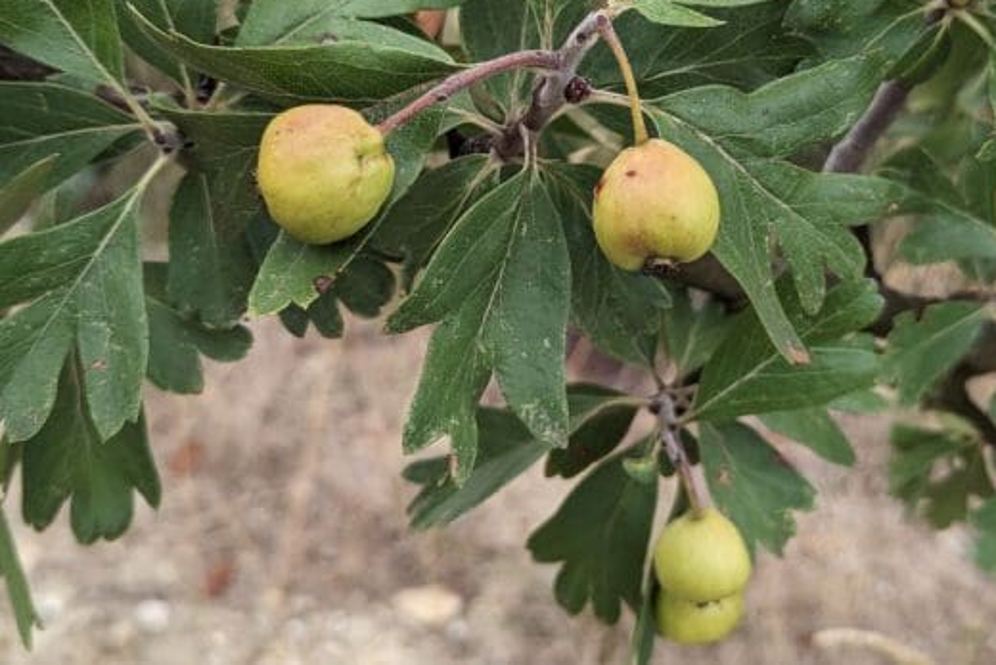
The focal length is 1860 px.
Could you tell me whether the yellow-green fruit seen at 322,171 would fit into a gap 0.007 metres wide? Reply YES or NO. NO.
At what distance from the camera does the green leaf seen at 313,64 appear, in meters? 0.240 metres.
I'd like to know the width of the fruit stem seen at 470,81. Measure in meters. 0.002 metres.
